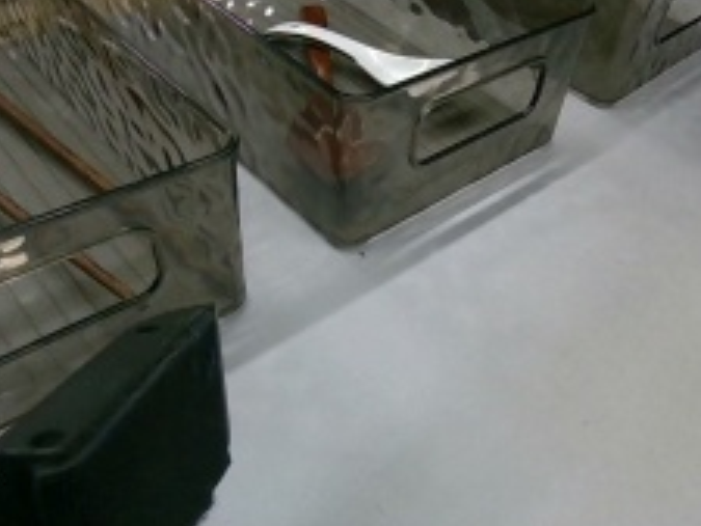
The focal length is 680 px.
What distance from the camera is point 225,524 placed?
0.21 meters

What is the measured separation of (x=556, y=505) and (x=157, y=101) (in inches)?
7.95

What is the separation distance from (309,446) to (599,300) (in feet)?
0.46

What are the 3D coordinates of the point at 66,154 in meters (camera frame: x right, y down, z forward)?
(-0.124, -0.048, 0.322)

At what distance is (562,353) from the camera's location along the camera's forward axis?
0.859 ft

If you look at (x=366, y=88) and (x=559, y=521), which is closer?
(x=559, y=521)

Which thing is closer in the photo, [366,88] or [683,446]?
[683,446]

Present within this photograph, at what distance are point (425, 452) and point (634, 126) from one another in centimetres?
25.0

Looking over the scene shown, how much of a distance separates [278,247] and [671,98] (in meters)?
0.27

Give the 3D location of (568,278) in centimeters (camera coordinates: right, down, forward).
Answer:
(9.7, 0.7, 29.2)

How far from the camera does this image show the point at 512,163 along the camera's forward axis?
0.35 meters

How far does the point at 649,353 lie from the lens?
0.26m

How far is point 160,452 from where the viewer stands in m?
0.08

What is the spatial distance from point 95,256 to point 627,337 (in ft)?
0.72

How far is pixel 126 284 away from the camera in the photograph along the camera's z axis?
0.908 feet

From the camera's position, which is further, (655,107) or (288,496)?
(655,107)

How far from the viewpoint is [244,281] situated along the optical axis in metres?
0.27

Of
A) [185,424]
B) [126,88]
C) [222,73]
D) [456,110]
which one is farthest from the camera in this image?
[456,110]

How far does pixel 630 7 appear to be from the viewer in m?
0.35

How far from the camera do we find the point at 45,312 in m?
0.27

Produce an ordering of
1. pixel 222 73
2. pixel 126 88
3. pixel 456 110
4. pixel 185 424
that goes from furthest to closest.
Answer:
pixel 456 110 → pixel 222 73 → pixel 126 88 → pixel 185 424

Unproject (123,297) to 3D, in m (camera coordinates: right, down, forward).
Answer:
(-0.085, 0.013, 0.270)

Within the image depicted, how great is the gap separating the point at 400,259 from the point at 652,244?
0.12 meters
